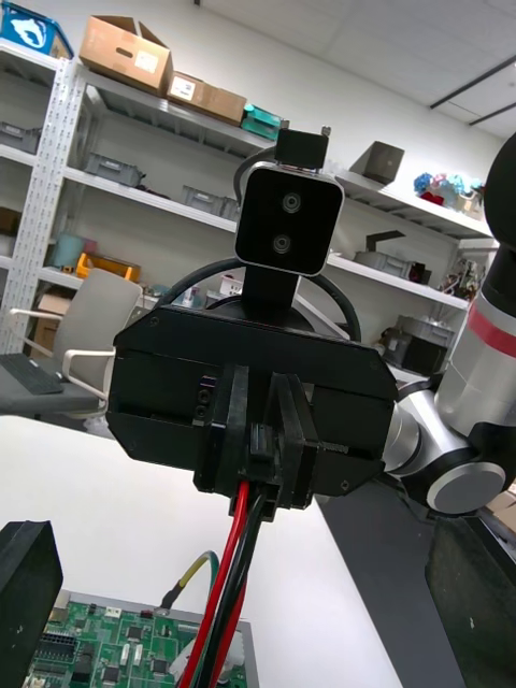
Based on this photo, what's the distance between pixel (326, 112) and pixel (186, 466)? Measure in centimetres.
Approximately 339.4 cm.

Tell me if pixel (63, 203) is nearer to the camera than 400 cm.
yep

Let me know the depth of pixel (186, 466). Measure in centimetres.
I'd estimate 18.3 cm.

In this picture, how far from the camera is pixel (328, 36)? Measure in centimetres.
It's about 275.9 cm away.

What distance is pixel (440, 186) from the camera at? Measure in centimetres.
Looks like 286.2 cm.

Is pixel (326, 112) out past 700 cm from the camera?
nope

